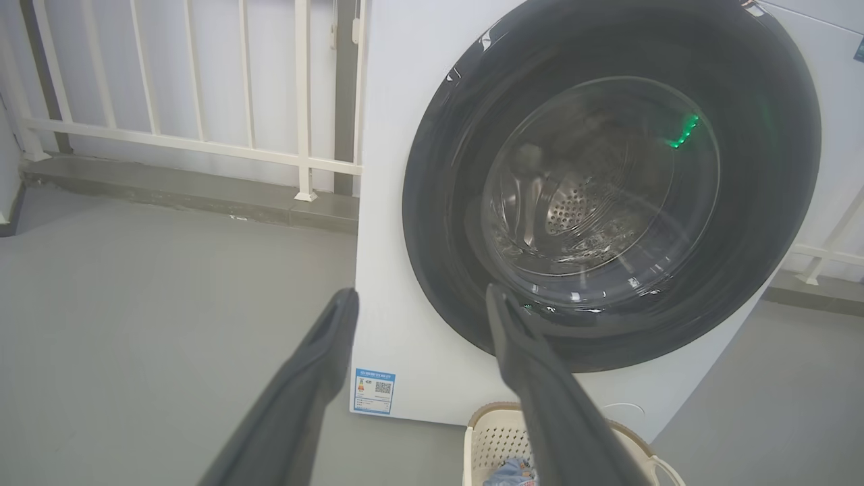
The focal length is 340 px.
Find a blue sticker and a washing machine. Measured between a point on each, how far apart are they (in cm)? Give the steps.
Blue sticker: pixel (373, 382), depth ≈ 54.3 cm
Washing machine: pixel (592, 130), depth ≈ 39.7 cm
Gap across the image ≈ 46.3 cm
Depth gap = 54.3 - 39.7 = 14.6 cm
Total distance = sqrt(gap across the image^2 + depth gap^2) = sqrt(46.3^2 + 14.6^2) = 48.5 cm
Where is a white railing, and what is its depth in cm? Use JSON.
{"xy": [226, 150], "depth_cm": 108.6}
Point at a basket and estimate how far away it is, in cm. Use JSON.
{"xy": [496, 433], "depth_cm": 51.7}
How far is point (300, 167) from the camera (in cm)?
110.4
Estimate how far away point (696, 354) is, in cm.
50.3
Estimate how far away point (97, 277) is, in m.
0.777
